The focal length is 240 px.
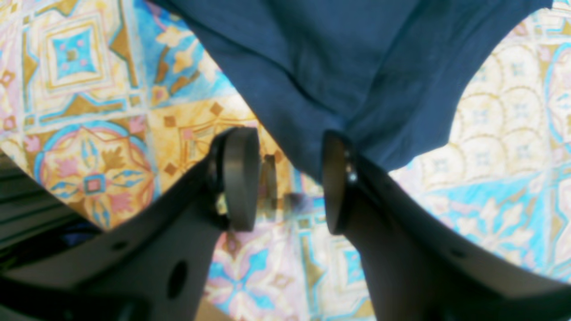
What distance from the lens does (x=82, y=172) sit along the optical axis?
167 mm

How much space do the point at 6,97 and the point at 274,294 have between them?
0.753 ft

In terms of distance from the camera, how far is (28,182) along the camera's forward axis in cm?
26.7

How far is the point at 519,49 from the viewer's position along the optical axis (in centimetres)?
16.1

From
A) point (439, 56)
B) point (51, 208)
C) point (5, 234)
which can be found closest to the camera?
point (439, 56)

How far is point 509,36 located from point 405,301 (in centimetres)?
19.3

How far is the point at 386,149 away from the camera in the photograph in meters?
0.157

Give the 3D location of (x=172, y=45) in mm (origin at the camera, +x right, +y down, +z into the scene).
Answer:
(-75, -76, 161)

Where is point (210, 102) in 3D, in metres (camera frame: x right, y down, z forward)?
(-0.051, -0.040, 0.164)

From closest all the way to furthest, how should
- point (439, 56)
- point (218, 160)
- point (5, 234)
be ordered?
point (218, 160), point (439, 56), point (5, 234)

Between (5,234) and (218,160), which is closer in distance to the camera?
(218,160)

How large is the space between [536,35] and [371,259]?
0.198m

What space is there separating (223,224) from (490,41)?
199 millimetres

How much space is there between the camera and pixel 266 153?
0.167 m

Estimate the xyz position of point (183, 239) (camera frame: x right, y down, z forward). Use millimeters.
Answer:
(-30, 23, 72)

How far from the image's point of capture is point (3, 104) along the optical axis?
0.535 feet

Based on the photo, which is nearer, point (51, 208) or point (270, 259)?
point (270, 259)

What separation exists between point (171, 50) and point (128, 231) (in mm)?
140

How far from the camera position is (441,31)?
5.97 inches

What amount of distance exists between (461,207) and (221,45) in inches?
7.77

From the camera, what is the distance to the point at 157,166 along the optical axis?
6.59 inches

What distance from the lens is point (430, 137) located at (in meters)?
0.163
